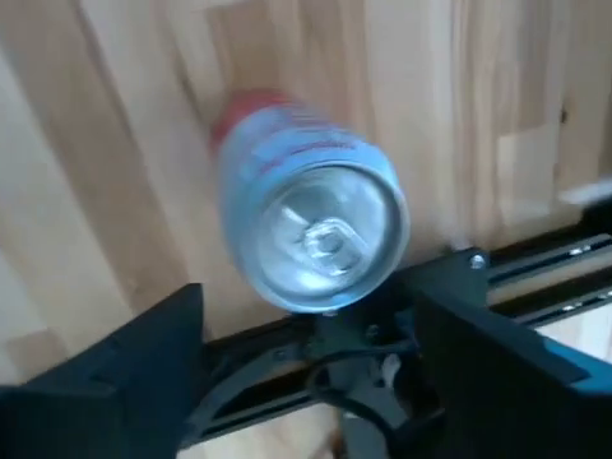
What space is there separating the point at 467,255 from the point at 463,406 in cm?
22.1

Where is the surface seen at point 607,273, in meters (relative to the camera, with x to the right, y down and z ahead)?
(0.239, 0.035, 0.344)

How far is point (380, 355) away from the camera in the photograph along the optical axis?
27.3cm

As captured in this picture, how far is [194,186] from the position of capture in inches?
9.46

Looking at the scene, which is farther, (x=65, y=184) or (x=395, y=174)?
(x=395, y=174)

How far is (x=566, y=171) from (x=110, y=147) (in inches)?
12.01

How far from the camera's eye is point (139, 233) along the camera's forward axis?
24.4cm

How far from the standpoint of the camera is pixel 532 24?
9.92 inches

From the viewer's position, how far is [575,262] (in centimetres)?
32.5

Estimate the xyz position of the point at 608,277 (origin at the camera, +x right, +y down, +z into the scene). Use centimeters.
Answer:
(24.0, 3.8, 34.4)

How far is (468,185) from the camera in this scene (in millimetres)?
290

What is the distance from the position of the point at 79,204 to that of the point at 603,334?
45.0cm

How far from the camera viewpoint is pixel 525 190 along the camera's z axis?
0.305 m

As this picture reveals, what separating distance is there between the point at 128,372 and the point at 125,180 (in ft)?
0.626

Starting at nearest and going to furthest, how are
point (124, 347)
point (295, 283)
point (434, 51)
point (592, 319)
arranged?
1. point (124, 347)
2. point (295, 283)
3. point (434, 51)
4. point (592, 319)

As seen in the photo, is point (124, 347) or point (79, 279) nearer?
point (124, 347)

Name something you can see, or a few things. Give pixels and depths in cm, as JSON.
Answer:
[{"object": "silver-topped can", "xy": [313, 236], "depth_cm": 13.4}, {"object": "black rail", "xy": [578, 249], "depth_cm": 32.1}]

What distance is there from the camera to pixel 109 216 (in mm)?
234
